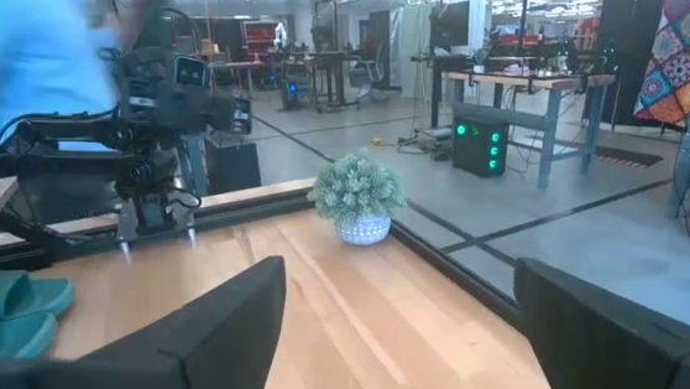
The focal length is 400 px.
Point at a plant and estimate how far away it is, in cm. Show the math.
Location: (356, 191)
Endpoints: (315, 201), (396, 177)
Apparent size = √((396 - 315)² + (201 - 177)²) = 84 px
True size ≈ 13.2 cm
Distance from the camera = focal length × true size / apparent size = 400 × 13.2 / 84 = 62.9 cm
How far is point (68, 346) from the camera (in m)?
0.459
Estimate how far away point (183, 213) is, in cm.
72.8
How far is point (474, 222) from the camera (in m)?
2.767
